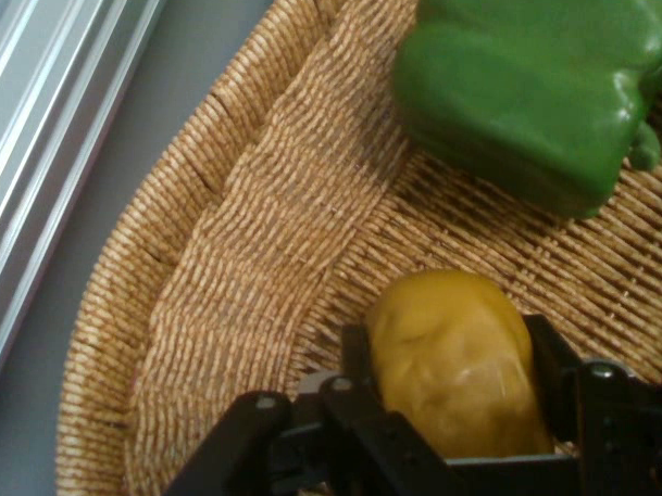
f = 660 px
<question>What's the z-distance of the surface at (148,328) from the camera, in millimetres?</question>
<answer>Looks like 226 millimetres.</answer>
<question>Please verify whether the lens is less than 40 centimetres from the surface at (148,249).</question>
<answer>yes</answer>
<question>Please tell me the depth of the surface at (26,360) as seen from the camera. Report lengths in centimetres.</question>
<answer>It's 32.8 centimetres away.</answer>
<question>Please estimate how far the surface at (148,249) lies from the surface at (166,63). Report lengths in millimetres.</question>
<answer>It's about 162 millimetres.</answer>
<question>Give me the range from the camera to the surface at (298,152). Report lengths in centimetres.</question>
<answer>24.1 centimetres from the camera.</answer>
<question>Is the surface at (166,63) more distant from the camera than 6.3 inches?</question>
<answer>yes</answer>
